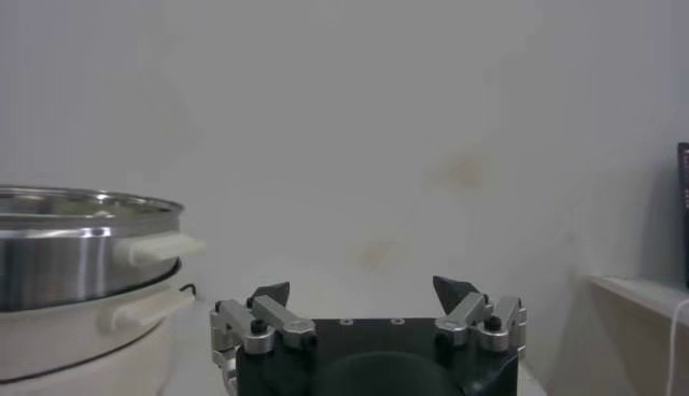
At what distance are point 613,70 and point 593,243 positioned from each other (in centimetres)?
31.1

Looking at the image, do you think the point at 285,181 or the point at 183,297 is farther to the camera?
the point at 285,181

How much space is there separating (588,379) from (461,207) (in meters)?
0.406

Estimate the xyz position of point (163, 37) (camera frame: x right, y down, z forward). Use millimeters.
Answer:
(-368, -334, 701)

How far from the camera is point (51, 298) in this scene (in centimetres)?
28.2

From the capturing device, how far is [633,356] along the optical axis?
65.2cm

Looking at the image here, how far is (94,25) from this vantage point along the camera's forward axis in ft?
2.342

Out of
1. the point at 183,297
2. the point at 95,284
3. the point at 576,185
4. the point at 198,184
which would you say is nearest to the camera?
the point at 95,284

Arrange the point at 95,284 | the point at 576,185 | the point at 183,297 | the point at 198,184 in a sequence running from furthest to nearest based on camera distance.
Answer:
the point at 198,184
the point at 576,185
the point at 183,297
the point at 95,284

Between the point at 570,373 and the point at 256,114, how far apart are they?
77.7 centimetres

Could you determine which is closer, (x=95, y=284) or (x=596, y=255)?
(x=95, y=284)

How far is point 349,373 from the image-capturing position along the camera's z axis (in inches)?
5.02

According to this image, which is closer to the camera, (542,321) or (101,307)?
(101,307)

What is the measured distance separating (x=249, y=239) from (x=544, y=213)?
0.561 metres

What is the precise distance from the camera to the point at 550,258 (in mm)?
653

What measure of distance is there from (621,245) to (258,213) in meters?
0.682

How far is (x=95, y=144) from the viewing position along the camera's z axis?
0.727 meters

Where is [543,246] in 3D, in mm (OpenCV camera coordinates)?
(363, 79, 653)

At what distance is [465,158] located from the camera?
654 millimetres

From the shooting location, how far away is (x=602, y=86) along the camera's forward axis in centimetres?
62.5

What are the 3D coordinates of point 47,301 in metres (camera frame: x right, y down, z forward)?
(-0.239, 0.078, 0.280)

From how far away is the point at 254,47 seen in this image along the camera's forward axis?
0.681 m

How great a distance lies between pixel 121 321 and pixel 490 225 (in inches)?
23.01
